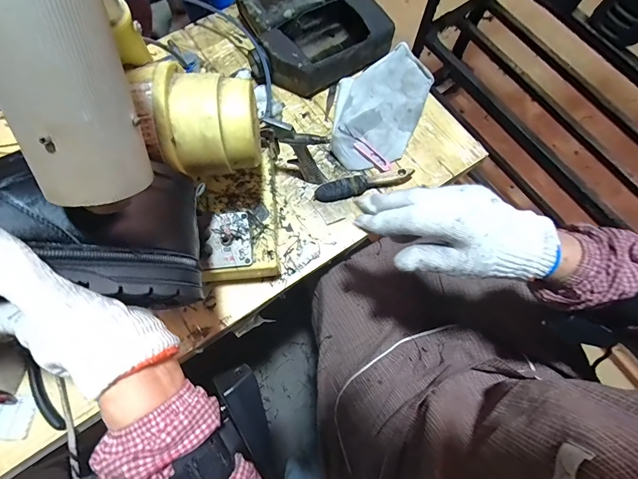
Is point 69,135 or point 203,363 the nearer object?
point 69,135

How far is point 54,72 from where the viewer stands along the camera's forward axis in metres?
0.17

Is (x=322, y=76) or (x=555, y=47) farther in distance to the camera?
(x=555, y=47)

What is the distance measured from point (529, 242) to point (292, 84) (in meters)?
0.43

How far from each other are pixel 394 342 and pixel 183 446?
33.2 centimetres

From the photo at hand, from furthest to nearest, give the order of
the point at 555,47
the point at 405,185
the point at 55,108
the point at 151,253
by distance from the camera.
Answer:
1. the point at 555,47
2. the point at 405,185
3. the point at 151,253
4. the point at 55,108

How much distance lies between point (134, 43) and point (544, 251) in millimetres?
401

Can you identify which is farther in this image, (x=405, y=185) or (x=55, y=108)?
(x=405, y=185)

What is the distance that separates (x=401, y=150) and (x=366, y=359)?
1.041 ft

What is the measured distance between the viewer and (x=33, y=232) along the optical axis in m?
0.23

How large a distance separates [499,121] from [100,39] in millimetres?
1156

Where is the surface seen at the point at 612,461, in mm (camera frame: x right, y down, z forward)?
(159, 121, 185)

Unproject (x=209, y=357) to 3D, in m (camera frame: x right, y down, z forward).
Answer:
(-0.286, 0.309, 0.887)

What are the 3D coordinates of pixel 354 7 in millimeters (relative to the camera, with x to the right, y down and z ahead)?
(58, -379, 554)

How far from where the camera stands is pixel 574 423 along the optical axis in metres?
0.22

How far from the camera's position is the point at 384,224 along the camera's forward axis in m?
0.31

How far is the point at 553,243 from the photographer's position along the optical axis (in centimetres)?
28.6

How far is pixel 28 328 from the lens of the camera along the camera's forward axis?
0.21m

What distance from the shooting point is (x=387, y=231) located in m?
0.31

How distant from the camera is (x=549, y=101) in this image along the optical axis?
30.13 inches

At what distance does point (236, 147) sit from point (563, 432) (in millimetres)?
343

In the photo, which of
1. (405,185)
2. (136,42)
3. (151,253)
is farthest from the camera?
(405,185)

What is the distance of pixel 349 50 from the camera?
1.748ft
